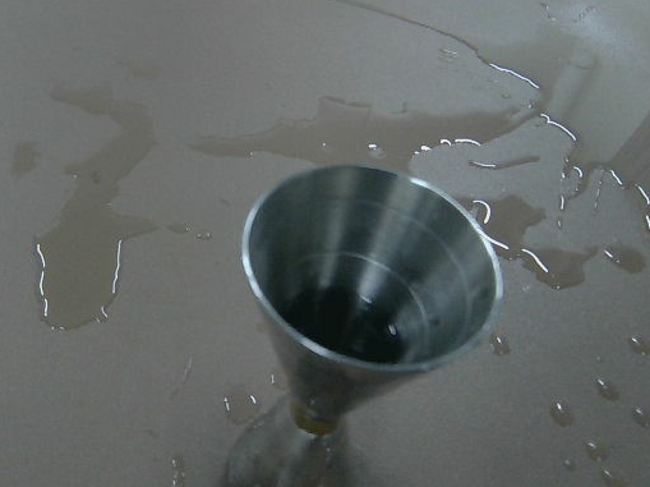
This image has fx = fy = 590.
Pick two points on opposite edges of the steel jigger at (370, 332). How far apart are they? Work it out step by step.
True span: about 3.6 cm
Opposite edges: (264, 323), (478, 342)
Apparent span = sqrt((478 - 264)^2 + (342 - 323)^2) = 215 px
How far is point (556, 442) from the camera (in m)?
0.206
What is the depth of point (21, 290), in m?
0.232
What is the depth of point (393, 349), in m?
0.132
